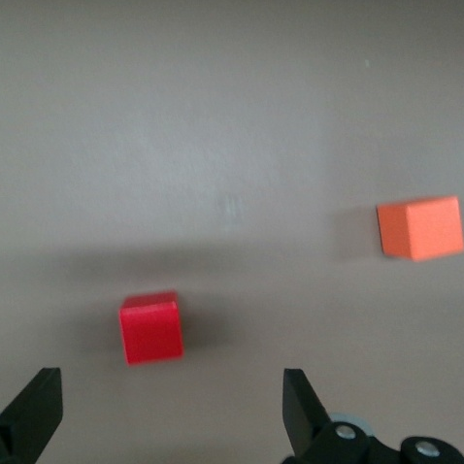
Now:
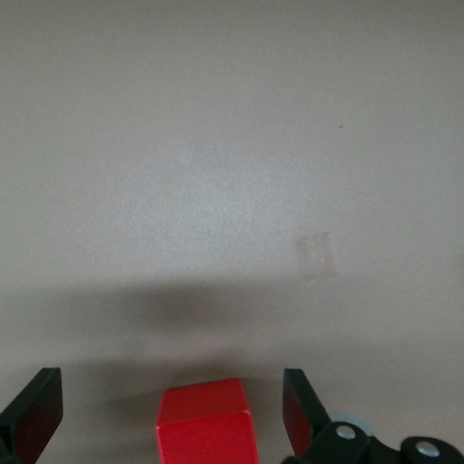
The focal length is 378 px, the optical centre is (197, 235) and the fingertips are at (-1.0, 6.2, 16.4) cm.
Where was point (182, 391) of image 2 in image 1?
[137, 298]
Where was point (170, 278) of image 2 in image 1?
[130, 223]
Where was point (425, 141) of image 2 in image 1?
[308, 134]
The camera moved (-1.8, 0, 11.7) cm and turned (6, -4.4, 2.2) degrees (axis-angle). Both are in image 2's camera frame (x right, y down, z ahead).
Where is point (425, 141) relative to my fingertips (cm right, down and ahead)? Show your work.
In image 1: (308, 134)
Lens distortion: small
Corrected for the turn = (308, 134) rotated by (-6, 4.4, -2.2) degrees = (334, 169)
Parallax in x = 334 - 425 = -91 px
Pixels from centre = 334 - 197 = 137 px
Depth = (focal length · move right - pixels from centre · move ahead) / parallax = (378 · (-1.8) - 137 · 11.7) / (-91) = (-680.4 - 1602.9) / (-91) = -2283.3 / (-91) = 25.1 cm
Right of the camera ≈ 15.4 cm
Down from the camera ≈ -6.3 cm
Offset = (right, down, depth) - fingertips = (15.4, -6.3, 25.1) - (-1.0, 6.2, 16.4) = (16.4, -12.5, 8.7) cm
Is that point where the fingertips would close? no
